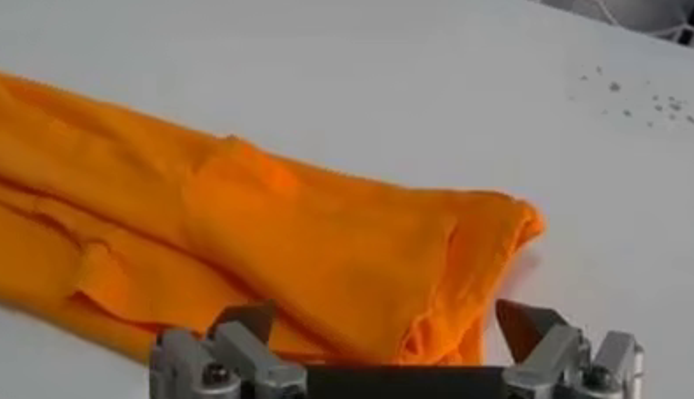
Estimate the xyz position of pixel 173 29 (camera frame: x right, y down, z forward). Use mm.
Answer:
(-148, -146, 494)

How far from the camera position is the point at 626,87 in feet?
1.77

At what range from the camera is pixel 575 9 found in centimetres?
175.1

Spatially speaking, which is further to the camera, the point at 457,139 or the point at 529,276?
the point at 457,139

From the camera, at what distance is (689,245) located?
0.39 meters

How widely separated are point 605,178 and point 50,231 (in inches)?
14.68

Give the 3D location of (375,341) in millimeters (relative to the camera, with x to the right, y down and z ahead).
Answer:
(14, 68, 280)

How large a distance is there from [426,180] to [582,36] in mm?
332

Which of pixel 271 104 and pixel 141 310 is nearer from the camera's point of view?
pixel 141 310

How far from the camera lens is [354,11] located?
1.862ft

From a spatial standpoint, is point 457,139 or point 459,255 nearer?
point 459,255

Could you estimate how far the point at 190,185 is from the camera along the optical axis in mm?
334

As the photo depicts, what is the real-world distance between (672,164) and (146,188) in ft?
1.29

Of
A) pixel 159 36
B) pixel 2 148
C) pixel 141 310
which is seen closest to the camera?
pixel 141 310

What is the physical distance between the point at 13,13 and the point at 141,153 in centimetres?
23.5

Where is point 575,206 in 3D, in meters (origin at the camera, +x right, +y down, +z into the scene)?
(0.159, 0.005, 0.401)

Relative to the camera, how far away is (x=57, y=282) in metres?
0.29

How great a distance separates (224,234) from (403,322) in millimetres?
104

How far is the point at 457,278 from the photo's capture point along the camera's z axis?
1.047ft

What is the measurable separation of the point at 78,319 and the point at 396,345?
0.492 feet

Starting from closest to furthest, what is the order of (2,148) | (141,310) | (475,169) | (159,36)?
1. (141,310)
2. (2,148)
3. (475,169)
4. (159,36)

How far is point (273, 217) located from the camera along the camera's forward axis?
33.8cm

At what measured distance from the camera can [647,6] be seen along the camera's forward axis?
175.1cm
